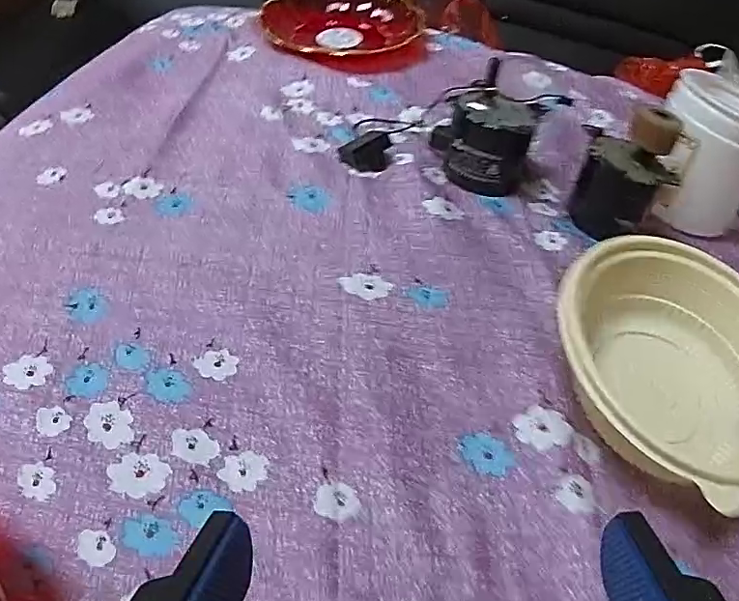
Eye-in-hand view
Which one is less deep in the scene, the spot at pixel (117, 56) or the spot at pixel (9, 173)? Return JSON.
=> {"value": "spot at pixel (9, 173)"}
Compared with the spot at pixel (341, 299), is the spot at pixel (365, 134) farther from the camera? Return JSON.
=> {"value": true}
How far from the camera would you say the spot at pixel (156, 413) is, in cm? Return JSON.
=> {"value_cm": 25.1}
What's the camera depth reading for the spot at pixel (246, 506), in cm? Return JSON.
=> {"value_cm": 22.5}
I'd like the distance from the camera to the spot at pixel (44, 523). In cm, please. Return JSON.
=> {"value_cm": 20.6}
